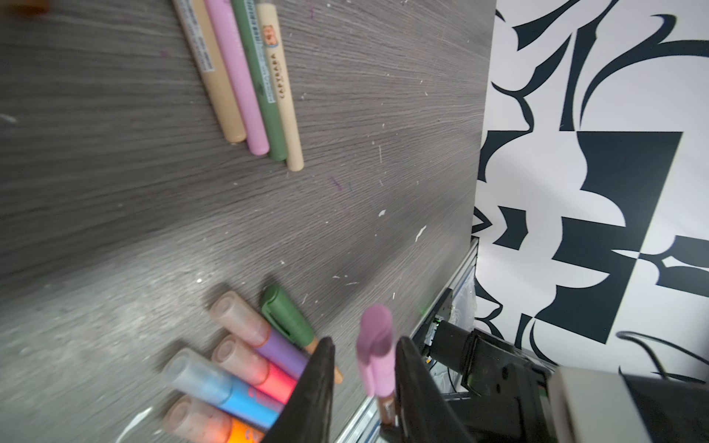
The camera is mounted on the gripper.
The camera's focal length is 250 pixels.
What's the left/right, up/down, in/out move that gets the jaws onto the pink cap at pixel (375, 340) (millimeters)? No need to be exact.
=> right 5, then up 5, then forward 2
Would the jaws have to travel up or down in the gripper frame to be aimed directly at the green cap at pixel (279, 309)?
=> down
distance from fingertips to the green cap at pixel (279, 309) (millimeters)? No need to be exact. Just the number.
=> 84
